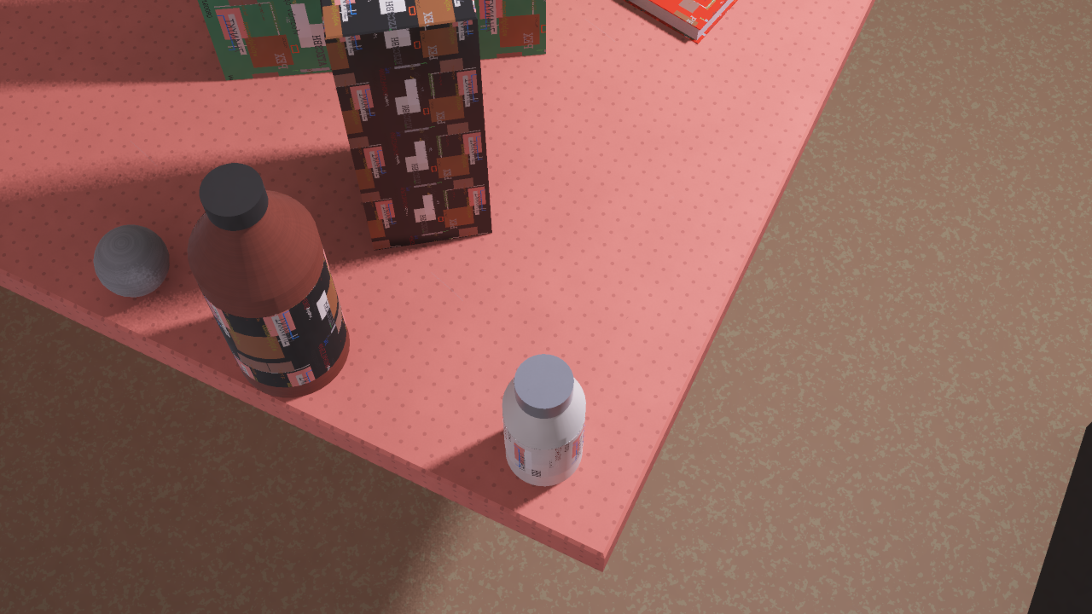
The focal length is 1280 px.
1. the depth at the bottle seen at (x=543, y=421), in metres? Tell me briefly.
Around 0.648 metres.
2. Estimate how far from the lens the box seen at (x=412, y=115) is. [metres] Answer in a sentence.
The depth is 0.670 metres.
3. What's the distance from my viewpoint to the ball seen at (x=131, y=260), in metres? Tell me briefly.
Estimated at 0.736 metres.
